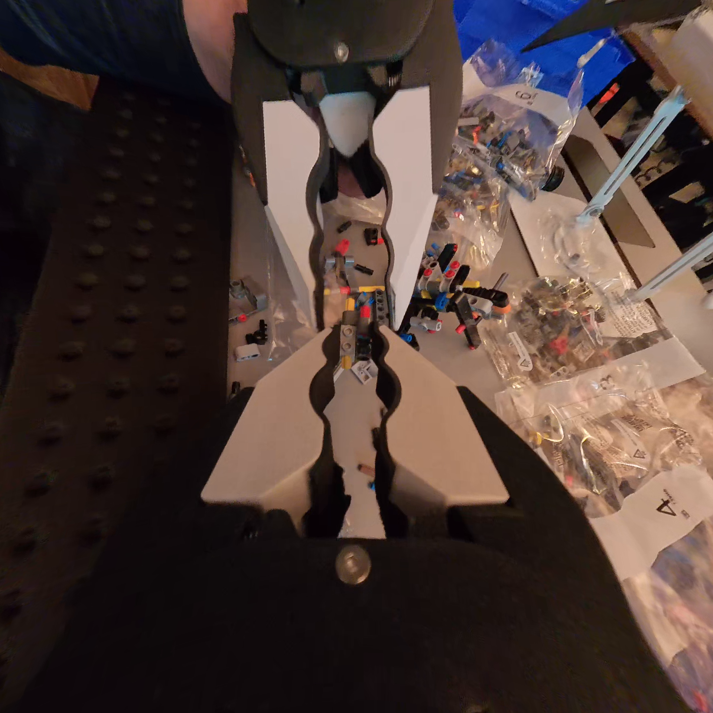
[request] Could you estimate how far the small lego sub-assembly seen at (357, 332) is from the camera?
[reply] About 14.6 cm from the camera.
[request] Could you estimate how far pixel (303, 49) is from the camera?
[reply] About 12.0 cm from the camera.
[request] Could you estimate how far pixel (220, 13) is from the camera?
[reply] About 18.2 cm from the camera.
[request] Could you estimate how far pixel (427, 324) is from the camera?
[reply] About 22.5 cm from the camera.
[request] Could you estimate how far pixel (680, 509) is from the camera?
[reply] About 24.0 cm from the camera.
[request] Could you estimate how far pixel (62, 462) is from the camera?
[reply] About 13.8 cm from the camera.
